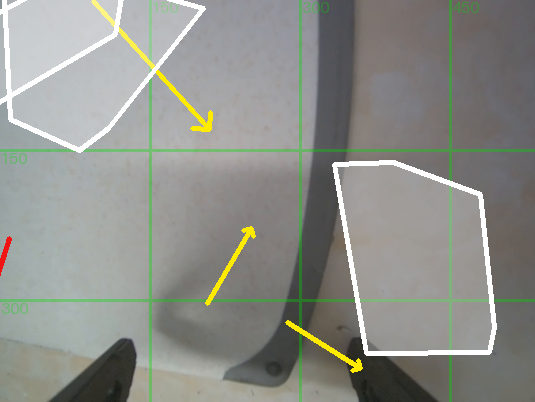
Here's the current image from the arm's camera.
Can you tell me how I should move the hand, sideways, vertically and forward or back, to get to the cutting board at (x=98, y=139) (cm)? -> 6.0 cm to the left, then 7.0 cm up, then 3.2 cm forward.
